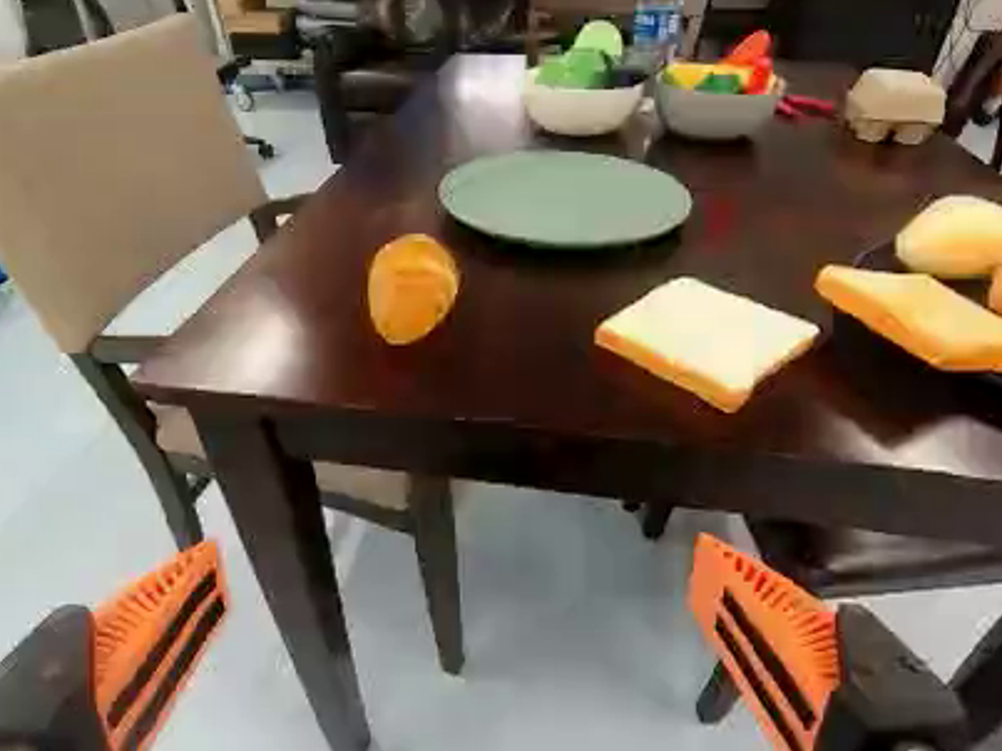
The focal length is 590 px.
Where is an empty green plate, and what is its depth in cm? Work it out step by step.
Pixel: (565, 202)
Edge pixels: (438, 200), (692, 200)
Apparent size = 692 - 438 = 254 px
True size ≈ 25.4 cm
Distance from the camera = focal length × true size / apparent size = 590 × 25.4 / 254 = 59.0 cm
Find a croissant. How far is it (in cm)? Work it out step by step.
Pixel: (416, 287)
Edge pixels: (366, 289), (458, 289)
Apparent size = 458 - 366 = 92 px
True size ≈ 7.0 cm
Distance from the camera = focal length × true size / apparent size = 590 × 7.0 / 92 = 44.9 cm
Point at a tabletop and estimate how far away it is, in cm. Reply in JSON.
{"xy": [384, 394], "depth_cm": 38.2}
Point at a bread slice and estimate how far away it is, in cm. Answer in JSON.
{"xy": [709, 341], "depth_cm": 39.4}
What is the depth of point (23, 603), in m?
1.12
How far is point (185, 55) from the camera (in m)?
0.79
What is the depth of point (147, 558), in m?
1.19
